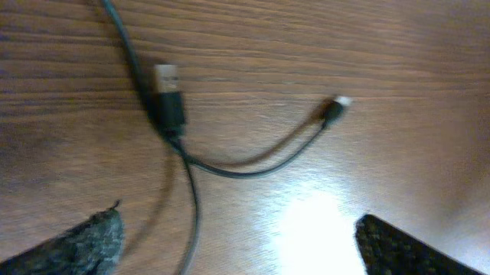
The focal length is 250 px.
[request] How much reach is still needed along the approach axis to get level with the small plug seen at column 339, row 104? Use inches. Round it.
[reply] 3
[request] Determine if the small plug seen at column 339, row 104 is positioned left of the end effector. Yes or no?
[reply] no
